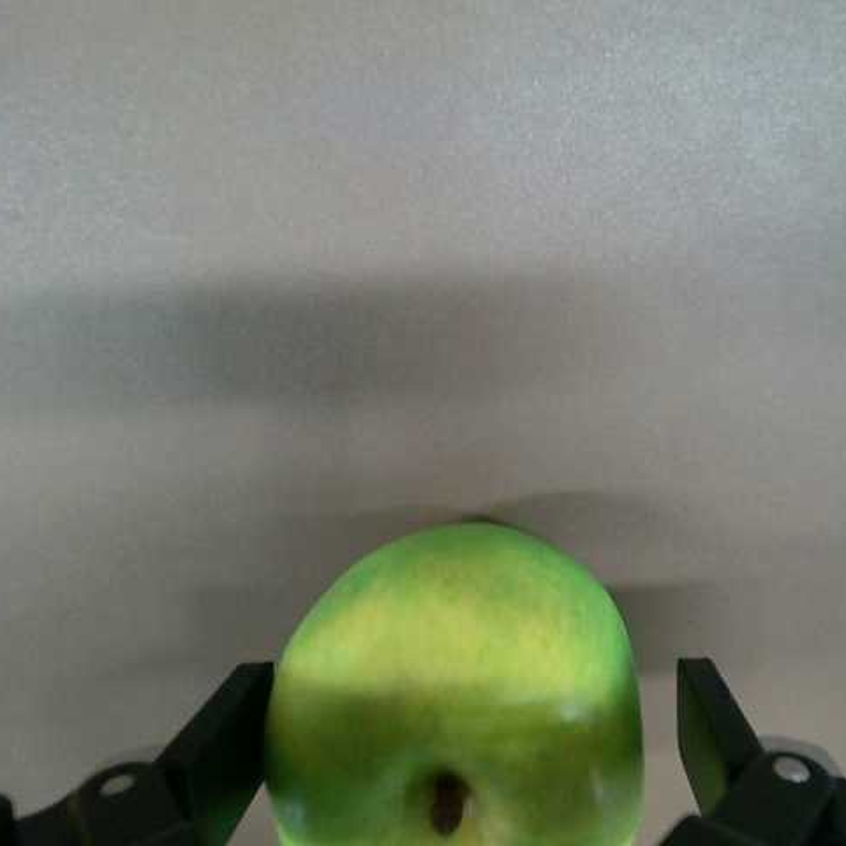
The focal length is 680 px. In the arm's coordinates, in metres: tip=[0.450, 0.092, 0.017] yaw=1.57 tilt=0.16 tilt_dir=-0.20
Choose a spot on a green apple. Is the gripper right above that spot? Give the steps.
Green apple: pixel (453, 705)
Where the gripper would land: (477, 674)
Offset right in the picture ~ 0.001 m
Offset up in the picture ~ 0.026 m, after correcting for the viewing angle (in raw pixels, the point is below the landing spot)
Picture right, in the arm's axes = (cos(yaw), sin(yaw)) = (cos(1.57), sin(1.57)) = (0.001, 1.000)
Picture up, in the arm's axes = (-sin(yaw), cos(yaw)) = (-1.000, 0.001)
Move = offset right * picture right + offset up * picture up = 0.001 * (0.001, 1.000) + 0.026 * (-1.000, 0.001) = (-0.026, 0.001) m
New position = tip + move = (0.450, 0.092) + (-0.026, 0.001) = (0.424, 0.093) m
Distance to move = sqrt((-0.026)**2 + 0.001**2) = 0.026 m
Lined up (within 0.02 m)? 0.026 >= 0.02, so no
